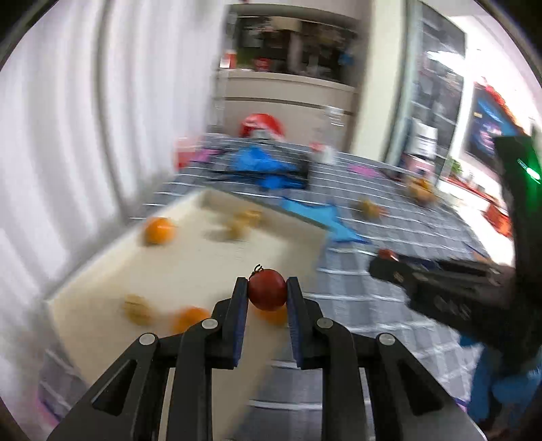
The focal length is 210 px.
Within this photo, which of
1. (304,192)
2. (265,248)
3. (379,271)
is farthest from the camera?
(304,192)

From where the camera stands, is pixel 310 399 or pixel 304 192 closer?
pixel 310 399

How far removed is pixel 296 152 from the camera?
23.08 inches

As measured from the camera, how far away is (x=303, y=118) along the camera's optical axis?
1421 mm

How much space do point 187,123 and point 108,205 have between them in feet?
2.945

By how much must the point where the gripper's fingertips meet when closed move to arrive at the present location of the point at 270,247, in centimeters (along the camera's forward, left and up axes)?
(13.3, -0.6, 1.5)

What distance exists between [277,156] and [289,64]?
1.594m

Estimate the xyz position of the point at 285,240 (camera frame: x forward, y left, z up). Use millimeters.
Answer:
(274, -25, -12)

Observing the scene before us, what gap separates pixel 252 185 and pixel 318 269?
222mm

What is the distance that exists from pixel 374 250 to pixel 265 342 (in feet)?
0.687

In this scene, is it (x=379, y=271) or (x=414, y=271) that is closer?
(x=414, y=271)

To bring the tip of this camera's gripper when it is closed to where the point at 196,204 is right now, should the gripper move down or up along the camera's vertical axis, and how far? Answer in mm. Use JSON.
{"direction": "up", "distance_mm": 75}

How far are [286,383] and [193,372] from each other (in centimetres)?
12.8

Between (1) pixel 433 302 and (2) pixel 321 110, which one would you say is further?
(2) pixel 321 110

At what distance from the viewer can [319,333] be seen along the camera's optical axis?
7.1 cm

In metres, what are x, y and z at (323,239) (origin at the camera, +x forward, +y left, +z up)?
(0.258, -0.073, -0.011)

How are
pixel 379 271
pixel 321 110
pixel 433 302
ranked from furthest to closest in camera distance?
pixel 321 110 → pixel 379 271 → pixel 433 302

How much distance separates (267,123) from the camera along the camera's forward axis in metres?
1.278

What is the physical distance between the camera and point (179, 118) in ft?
3.445

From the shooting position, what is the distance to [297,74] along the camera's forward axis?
4.982 ft

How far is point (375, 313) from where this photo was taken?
196mm

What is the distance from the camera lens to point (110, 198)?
539 mm

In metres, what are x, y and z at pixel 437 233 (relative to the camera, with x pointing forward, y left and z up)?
(0.336, -0.368, -0.004)

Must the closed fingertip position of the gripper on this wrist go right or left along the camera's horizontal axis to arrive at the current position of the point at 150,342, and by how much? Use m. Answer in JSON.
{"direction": "left", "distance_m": 0.043}

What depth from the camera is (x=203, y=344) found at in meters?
0.064

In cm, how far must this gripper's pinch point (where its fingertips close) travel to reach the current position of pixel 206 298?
9.5

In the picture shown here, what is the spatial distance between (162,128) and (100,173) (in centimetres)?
41.9
